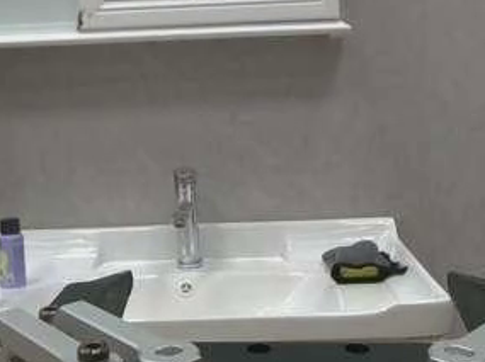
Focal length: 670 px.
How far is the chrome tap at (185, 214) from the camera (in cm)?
125.9
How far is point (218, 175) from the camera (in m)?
1.298
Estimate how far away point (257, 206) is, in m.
1.298
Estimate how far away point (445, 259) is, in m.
1.283
